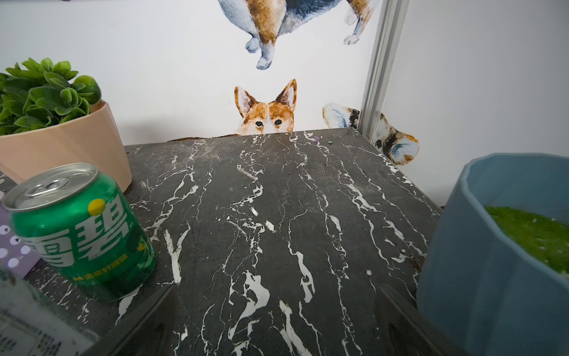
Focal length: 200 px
<question>Does the TCP fall short of the green can at (72, 217) after 7cm along its heading?</question>
<answer>no</answer>
<question>The green can at (72, 217): how far above or below the gripper axis, as the wrist camera sees it? (Unit: centimetres)</question>
<answer>up: 0.4</answer>
<question>How far must the arm move sideways so the gripper is aligned with the green can at (72, 217)? (Unit: centimetres)</question>
<answer>left: 14.4</answer>
